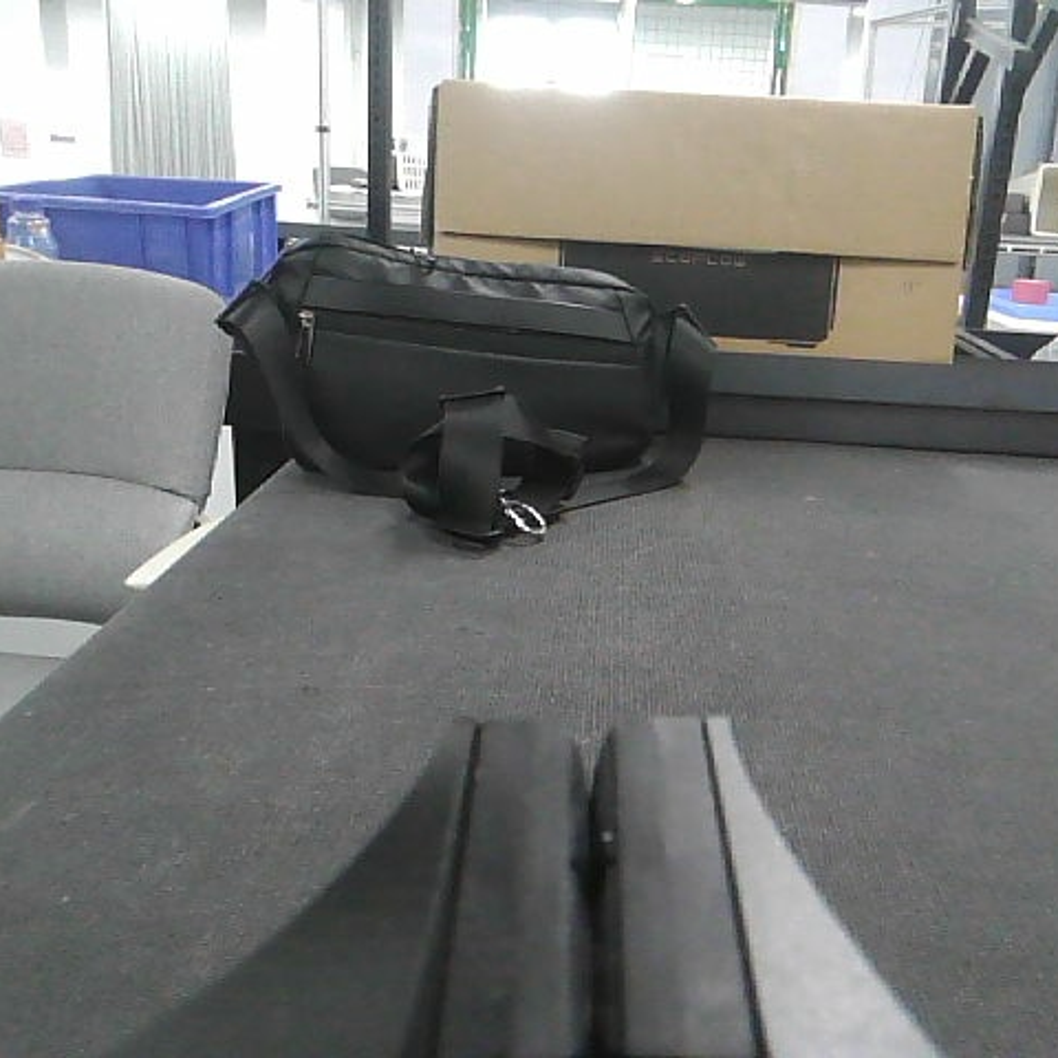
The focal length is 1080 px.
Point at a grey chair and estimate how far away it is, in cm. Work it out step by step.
Position in the image: (45, 441)
Edges: (59, 263), (59, 618)
Size in the image = 618 - 263 = 355 px
Physical size ≈ 39.1 cm
Distance = focal length · physical size / size in the image = 1080 · 39.1 / 355 = 119.0 cm
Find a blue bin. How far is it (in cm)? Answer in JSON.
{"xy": [135, 221], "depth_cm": 145.3}
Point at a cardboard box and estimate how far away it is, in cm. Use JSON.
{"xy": [706, 210], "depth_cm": 90.8}
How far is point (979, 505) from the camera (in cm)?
78.3
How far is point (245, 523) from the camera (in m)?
0.699
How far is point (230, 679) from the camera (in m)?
0.489
